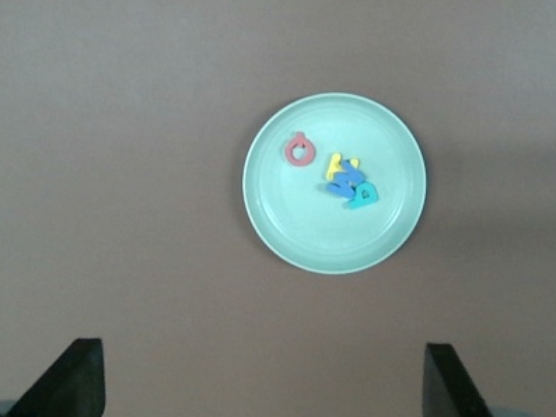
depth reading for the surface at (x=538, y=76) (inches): 22.9
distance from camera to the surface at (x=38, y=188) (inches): 24.6
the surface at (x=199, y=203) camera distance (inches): 24.5
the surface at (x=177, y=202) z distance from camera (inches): 24.5
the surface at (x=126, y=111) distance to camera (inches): 23.8
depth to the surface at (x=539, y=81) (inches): 22.9
